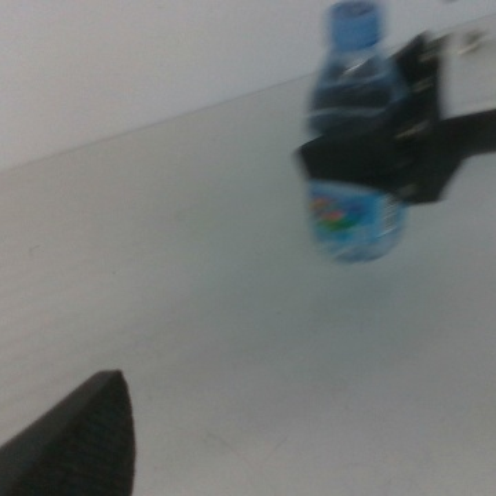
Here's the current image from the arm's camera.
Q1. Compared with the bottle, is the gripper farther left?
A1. yes

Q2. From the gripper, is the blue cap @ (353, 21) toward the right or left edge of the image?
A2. right

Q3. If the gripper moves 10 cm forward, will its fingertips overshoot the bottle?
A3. no

